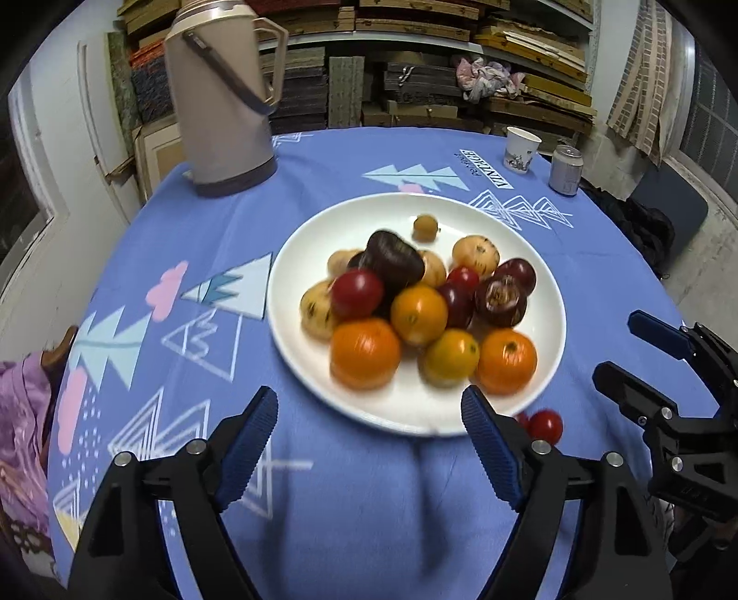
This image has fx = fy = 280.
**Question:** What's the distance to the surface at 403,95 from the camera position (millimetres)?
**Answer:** 1042 millimetres

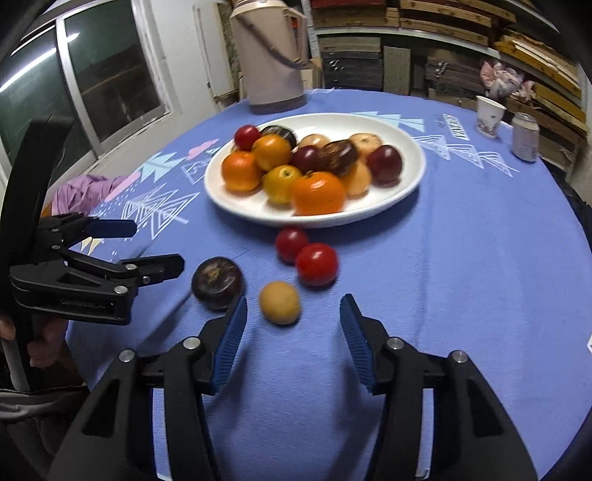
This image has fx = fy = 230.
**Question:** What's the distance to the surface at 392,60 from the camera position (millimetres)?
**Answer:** 919 millimetres

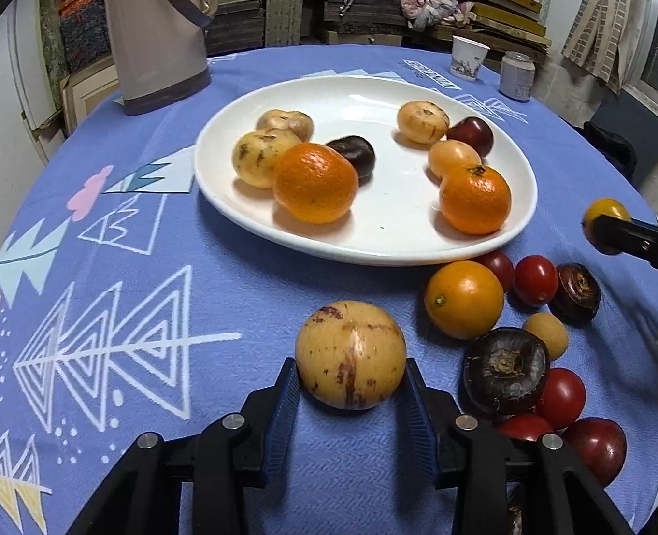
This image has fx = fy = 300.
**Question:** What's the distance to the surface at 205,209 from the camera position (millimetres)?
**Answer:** 195 millimetres

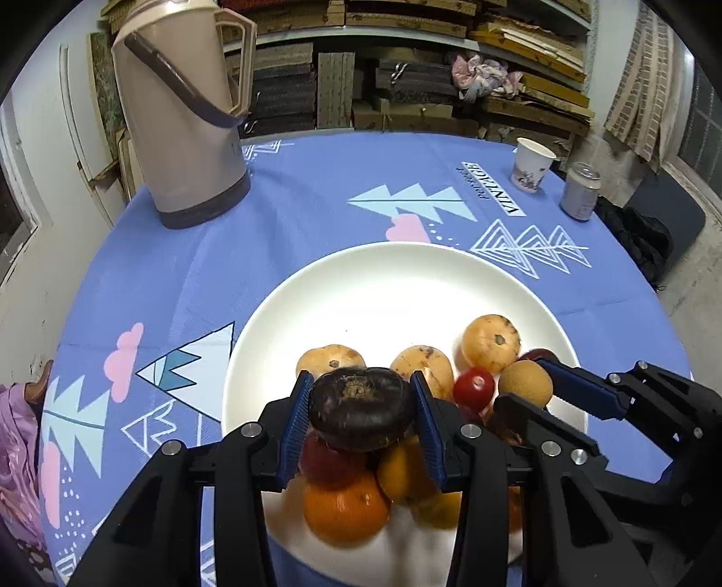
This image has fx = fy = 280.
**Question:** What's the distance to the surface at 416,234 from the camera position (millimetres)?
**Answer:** 303 millimetres

